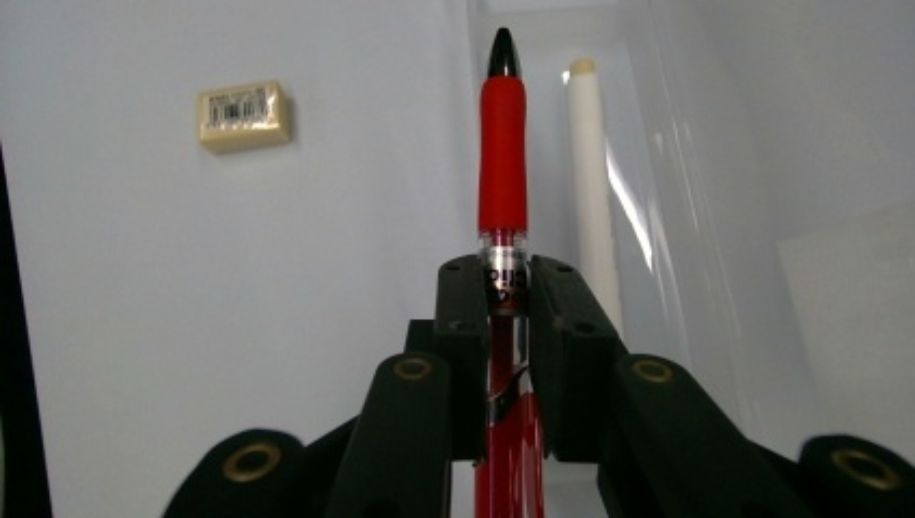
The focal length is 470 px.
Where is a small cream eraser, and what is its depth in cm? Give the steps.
Location: (242, 113)
Endpoints: (199, 124), (289, 110)
Apparent span = sqrt((289 - 199)^2 + (124 - 110)^2) = 91 px
Physical span: about 3.4 cm
Distance from the camera = focal length * physical span / apparent span = 470 * 3.4 / 91 = 17.6 cm
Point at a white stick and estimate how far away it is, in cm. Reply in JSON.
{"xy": [585, 106], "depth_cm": 18.3}
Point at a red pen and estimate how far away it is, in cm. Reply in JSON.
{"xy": [510, 486], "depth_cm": 8.5}
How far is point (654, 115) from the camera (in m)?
0.192
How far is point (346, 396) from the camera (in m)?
0.166
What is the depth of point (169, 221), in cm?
18.6
